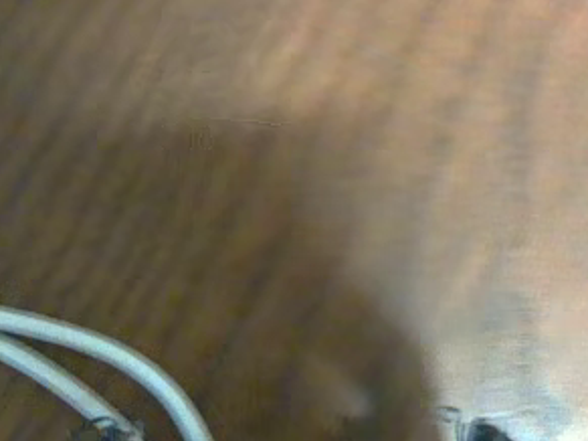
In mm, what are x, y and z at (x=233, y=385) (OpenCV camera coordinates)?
(-10, 27, 105)

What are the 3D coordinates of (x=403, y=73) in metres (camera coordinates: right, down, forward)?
(0.018, -0.025, 0.112)

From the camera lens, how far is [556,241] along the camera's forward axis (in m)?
0.111

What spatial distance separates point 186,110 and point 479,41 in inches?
2.01

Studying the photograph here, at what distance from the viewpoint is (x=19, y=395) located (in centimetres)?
10.2

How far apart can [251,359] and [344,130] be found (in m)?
0.041

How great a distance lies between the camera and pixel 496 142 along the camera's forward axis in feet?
0.367

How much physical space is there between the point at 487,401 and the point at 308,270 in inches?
1.44

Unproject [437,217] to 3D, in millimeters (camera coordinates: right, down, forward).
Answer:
(24, 0, 110)

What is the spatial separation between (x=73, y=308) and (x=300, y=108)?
0.162ft

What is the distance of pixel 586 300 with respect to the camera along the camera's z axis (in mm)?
110

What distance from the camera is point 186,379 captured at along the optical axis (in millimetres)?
104

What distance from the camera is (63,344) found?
0.338 ft

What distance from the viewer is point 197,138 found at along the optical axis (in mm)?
109

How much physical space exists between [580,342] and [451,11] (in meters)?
0.060

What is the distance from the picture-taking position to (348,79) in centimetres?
11.1

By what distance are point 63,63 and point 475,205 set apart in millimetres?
72

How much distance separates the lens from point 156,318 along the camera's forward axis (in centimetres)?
10.5
